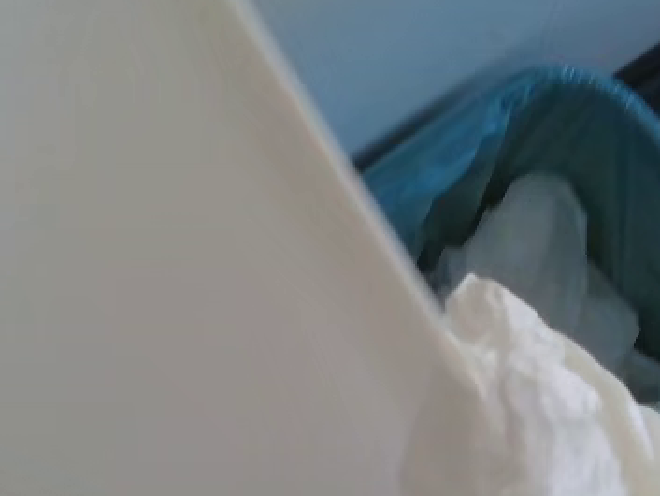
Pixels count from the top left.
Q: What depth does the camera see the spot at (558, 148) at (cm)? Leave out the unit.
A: 82.0
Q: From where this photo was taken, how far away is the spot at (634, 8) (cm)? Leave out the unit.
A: 87.1
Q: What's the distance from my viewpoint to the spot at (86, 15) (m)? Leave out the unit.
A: 0.323
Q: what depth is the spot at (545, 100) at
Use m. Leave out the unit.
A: 0.756
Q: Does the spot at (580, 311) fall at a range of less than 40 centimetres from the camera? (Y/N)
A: N
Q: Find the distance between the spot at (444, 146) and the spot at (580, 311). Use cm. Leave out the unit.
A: 23.2
